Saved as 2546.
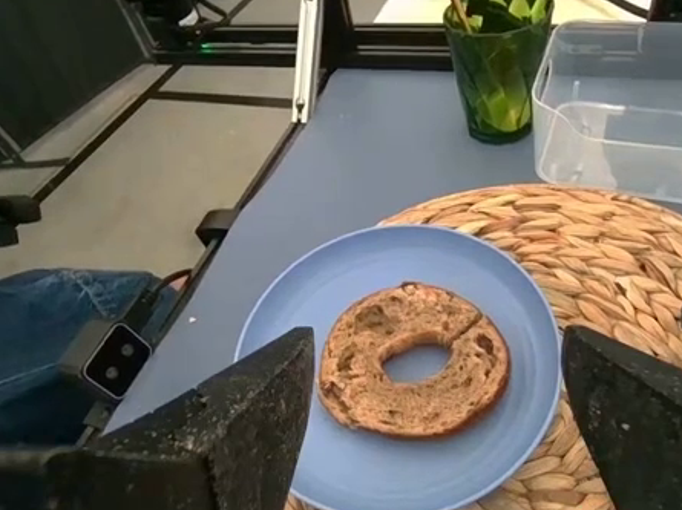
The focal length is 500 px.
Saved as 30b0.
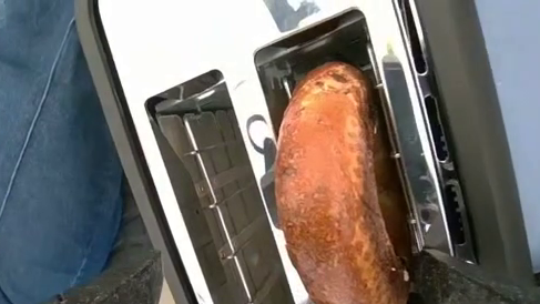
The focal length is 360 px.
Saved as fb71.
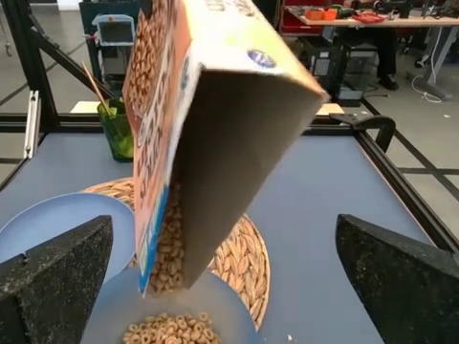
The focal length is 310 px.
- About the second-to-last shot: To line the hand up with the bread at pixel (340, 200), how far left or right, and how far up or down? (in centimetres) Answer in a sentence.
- To line the gripper up with the bread at pixel (340, 200), it should move 1.2 centimeters right and 2.4 centimeters up.
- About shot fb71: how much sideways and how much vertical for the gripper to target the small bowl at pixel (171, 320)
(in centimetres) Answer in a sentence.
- To aim the arm at the small bowl at pixel (171, 320), jog it 3.3 centimeters left and 20.8 centimeters down.
